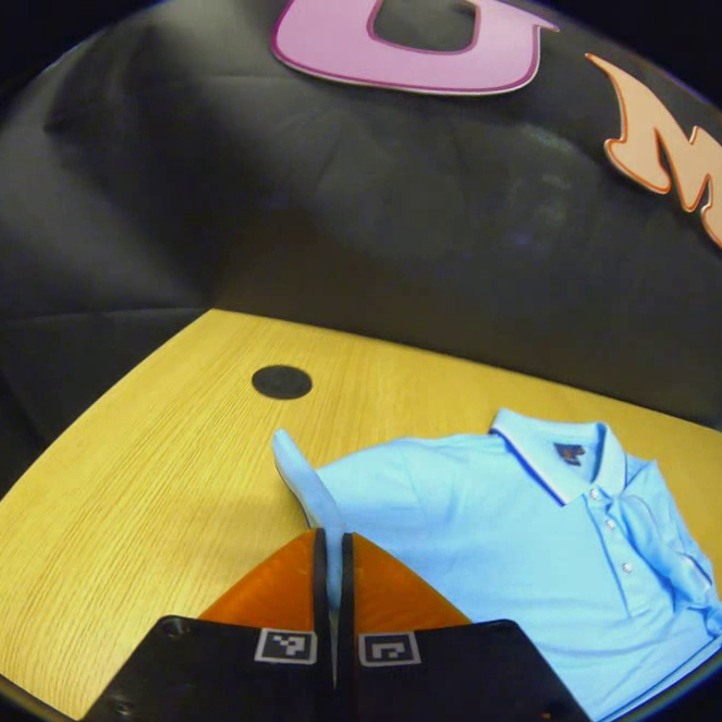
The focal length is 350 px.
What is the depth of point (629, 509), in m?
0.202
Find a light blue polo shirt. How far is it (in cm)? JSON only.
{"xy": [548, 545], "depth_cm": 19.3}
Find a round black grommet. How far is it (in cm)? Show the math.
Location: (282, 381)
Edge pixels: (252, 382), (311, 382)
Size in pixels = 311 - 252 = 59 px
Actual size ~ 5.1 cm
Depth = focal length * actual size / size in pixels = 350 * 5.1 / 59 = 30.3 cm
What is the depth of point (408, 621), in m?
0.076
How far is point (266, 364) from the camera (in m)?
0.314
